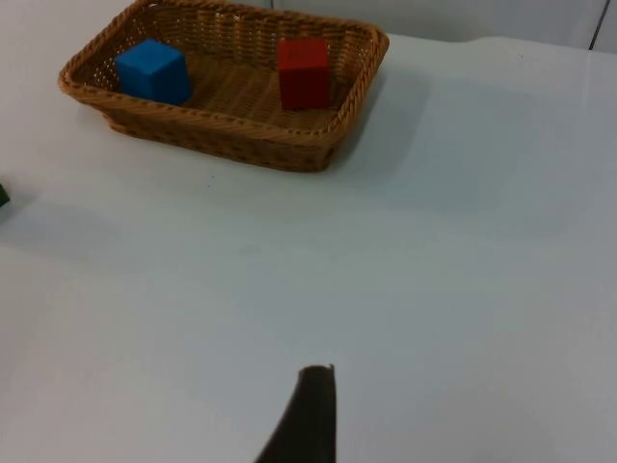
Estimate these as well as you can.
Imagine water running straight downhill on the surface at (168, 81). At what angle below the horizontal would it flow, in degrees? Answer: 89
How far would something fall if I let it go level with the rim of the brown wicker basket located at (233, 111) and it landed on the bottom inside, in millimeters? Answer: 55
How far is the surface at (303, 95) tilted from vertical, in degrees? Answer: 2
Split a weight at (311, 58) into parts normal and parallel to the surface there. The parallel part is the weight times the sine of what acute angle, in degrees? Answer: 2
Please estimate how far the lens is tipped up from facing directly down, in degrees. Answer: 42
